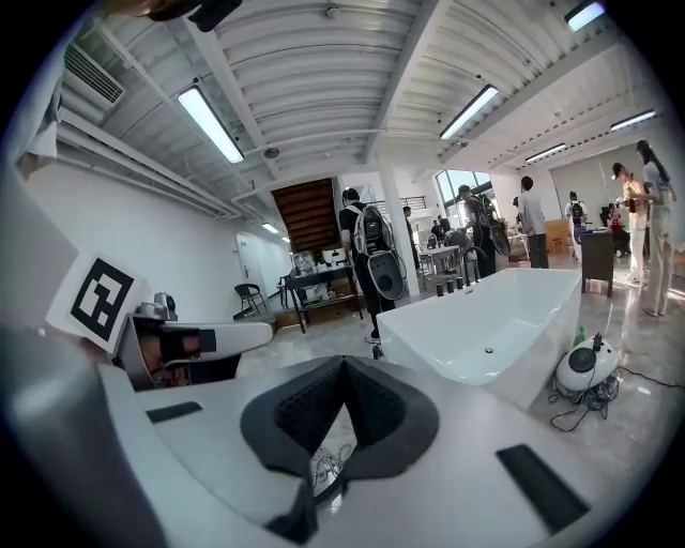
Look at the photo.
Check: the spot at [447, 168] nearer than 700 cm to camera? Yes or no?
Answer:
Yes.
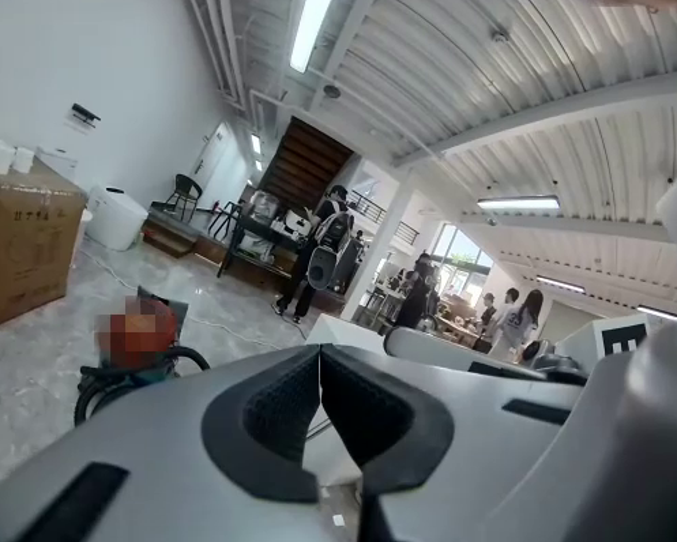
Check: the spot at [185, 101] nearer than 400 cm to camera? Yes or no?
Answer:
Yes.
